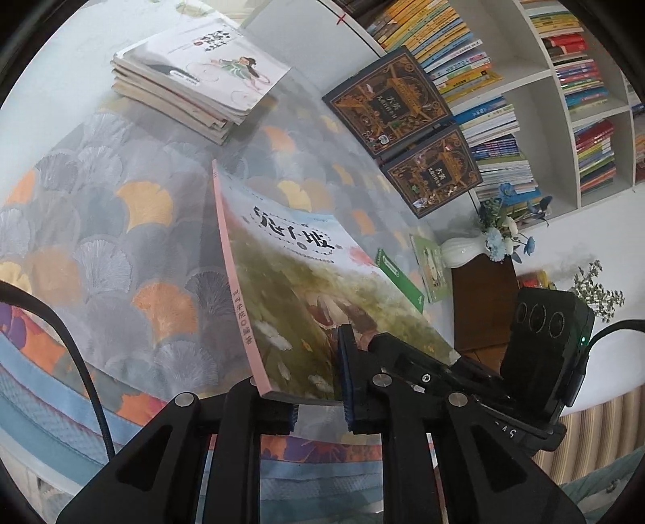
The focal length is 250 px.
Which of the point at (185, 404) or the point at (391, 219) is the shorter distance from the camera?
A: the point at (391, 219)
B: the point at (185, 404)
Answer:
B
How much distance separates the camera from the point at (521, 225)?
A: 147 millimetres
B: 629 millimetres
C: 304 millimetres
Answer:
B
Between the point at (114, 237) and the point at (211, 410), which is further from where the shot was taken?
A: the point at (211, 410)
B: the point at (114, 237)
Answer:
B
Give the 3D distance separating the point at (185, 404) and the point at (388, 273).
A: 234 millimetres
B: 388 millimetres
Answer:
B
